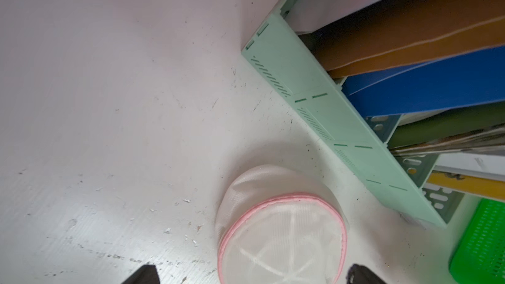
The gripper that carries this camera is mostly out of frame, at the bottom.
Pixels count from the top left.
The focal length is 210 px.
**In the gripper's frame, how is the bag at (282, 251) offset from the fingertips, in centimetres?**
Shift 3.2 cm right, 9.3 cm down and 9.4 cm forward.

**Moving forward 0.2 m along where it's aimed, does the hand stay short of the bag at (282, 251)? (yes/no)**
No

